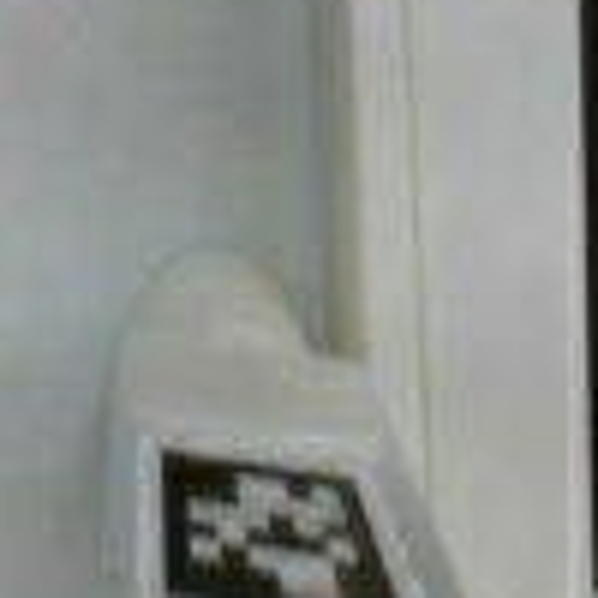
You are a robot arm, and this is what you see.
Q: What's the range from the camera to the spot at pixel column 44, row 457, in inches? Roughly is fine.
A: About 6 inches.
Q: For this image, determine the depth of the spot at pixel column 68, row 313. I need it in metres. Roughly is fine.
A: About 0.14 metres.
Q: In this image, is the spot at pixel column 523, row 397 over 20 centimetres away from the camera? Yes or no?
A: No.
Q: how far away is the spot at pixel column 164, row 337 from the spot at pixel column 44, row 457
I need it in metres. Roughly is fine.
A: About 0.03 metres.
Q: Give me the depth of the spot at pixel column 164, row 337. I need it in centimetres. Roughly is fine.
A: About 13 centimetres.
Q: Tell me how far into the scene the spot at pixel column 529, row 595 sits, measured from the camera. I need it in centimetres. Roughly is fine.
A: About 13 centimetres.
